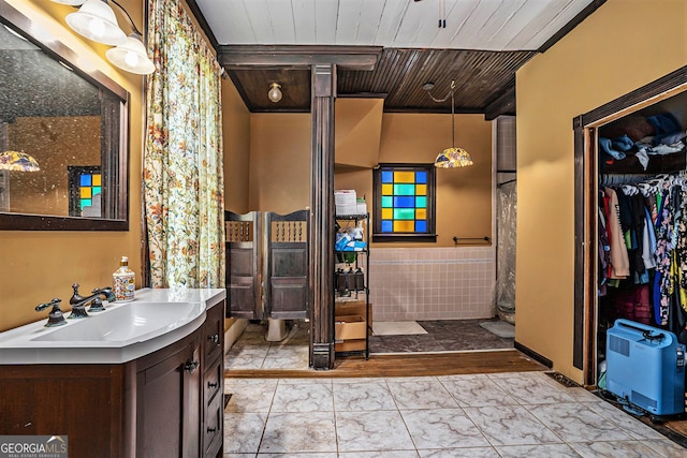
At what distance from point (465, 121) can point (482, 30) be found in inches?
86.2

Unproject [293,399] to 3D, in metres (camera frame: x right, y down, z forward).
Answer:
(-0.36, 1.23, 2.43)

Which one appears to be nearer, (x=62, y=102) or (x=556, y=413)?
(x=62, y=102)

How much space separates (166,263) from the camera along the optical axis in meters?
1.96

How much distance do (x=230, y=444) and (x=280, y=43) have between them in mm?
3027

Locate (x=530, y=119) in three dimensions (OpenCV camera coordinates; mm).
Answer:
(1795, -1049, 3234)

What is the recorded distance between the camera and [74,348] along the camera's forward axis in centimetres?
89

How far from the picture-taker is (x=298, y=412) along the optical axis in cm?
226

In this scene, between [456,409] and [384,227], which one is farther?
[384,227]

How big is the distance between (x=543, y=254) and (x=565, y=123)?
44.8 inches

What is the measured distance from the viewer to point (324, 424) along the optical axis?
2.13 meters

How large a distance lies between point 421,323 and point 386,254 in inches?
39.7

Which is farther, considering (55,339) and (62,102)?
(62,102)

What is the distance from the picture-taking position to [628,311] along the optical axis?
272cm

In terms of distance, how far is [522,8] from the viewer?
96.5 inches

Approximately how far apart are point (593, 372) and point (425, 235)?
250 centimetres

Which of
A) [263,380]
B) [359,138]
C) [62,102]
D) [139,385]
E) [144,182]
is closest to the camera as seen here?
[139,385]

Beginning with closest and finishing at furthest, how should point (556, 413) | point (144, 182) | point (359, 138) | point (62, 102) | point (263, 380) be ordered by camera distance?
point (62, 102) < point (144, 182) < point (556, 413) < point (263, 380) < point (359, 138)

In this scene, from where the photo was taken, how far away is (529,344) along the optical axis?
3250mm

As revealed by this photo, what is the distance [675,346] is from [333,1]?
3228mm

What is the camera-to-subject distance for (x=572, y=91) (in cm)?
269

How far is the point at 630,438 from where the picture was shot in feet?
6.56

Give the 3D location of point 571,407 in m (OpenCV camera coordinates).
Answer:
(1.58, 1.24, 2.34)
